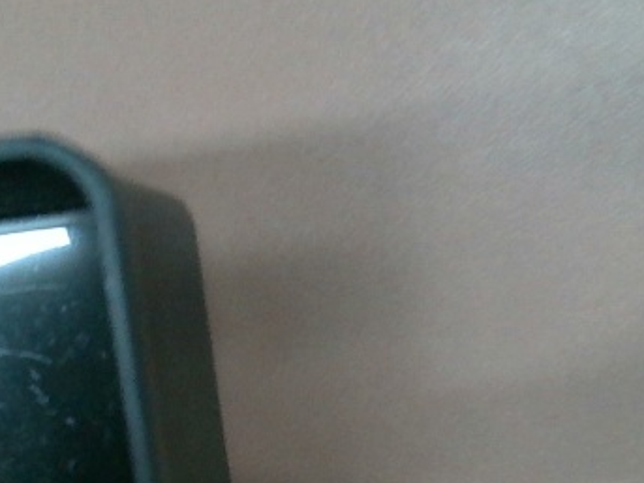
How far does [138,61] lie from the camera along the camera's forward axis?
0.695ft

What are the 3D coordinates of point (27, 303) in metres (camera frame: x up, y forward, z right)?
(-0.018, 0.206, -0.087)

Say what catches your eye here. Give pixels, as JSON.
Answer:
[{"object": "tray wall", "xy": [177, 425]}]

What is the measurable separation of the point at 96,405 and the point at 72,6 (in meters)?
0.12

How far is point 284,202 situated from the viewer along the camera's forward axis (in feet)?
0.70

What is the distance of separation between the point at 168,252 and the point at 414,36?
9.5 centimetres

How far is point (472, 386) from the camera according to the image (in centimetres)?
21.6

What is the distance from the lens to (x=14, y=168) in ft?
0.40

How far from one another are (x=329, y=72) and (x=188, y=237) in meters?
0.06

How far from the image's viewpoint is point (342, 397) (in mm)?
215

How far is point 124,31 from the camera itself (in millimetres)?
212

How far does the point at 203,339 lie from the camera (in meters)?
0.20

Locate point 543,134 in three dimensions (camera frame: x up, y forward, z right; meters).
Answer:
(0.029, 0.211, 0.060)

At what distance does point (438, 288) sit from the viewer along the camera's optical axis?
21.5cm

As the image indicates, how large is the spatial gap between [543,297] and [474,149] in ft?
0.15
